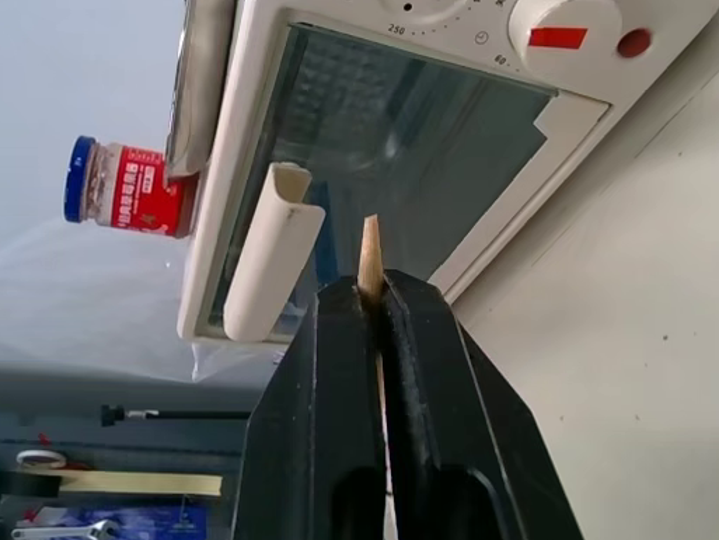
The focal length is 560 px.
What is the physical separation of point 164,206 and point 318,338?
0.333m

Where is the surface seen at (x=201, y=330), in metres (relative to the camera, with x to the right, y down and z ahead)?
(-0.097, 0.037, 0.339)

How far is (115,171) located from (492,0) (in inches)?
10.61

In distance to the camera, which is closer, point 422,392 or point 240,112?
point 422,392

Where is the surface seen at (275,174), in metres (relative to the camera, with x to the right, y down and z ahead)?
(-0.037, -0.042, 0.240)

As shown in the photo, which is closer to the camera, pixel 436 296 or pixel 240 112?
pixel 436 296

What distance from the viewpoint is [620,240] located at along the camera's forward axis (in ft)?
0.928

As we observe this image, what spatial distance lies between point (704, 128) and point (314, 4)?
0.579ft

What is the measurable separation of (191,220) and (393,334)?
1.065 ft

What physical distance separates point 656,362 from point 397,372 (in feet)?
0.732

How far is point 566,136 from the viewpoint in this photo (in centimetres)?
26.3

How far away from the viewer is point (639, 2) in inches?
8.00

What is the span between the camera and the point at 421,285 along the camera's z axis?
8.6cm

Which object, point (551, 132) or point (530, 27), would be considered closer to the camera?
point (530, 27)

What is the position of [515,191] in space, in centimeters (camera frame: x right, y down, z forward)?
(8.3, -4.2, 29.6)

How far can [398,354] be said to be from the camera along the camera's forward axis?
0.076 m

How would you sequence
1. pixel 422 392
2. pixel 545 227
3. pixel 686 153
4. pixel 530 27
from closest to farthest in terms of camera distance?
pixel 422 392 < pixel 530 27 < pixel 686 153 < pixel 545 227

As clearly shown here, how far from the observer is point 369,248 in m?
0.093

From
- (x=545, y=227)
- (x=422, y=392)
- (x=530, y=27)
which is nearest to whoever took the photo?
(x=422, y=392)

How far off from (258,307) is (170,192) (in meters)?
0.136

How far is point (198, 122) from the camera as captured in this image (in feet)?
0.936

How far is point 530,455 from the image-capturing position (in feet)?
0.204

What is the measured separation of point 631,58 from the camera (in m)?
0.221
